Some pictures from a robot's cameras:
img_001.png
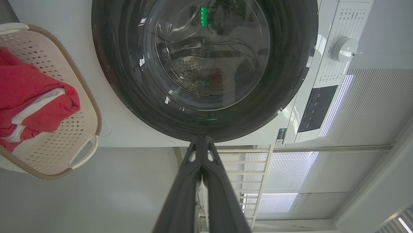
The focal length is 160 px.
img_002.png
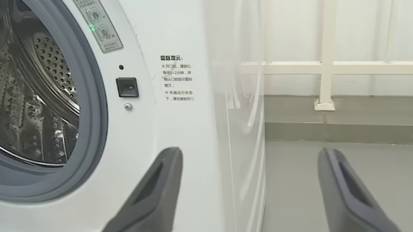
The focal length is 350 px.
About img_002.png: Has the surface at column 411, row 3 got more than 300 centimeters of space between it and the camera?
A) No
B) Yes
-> A)
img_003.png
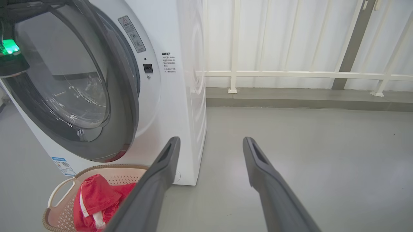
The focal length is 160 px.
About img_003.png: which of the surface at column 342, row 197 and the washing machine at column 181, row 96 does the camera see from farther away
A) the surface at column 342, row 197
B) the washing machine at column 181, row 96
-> A)
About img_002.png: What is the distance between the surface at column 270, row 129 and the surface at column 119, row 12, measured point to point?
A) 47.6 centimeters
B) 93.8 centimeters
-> B)
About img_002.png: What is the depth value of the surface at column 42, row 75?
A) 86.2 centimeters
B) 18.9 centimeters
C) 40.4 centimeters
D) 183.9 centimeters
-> A)
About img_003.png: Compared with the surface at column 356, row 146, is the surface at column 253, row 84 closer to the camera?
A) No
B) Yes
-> A)
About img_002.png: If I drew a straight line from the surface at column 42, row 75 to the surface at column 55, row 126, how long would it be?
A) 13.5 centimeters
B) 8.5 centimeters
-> A)
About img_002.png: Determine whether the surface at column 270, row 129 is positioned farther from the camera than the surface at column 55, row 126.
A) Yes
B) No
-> A)
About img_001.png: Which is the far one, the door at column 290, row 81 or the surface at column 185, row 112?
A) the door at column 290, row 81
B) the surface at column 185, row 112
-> B)
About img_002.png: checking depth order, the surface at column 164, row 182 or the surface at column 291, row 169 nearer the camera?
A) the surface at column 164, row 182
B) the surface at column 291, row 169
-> A)
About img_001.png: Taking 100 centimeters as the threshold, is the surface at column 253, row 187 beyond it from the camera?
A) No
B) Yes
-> B)
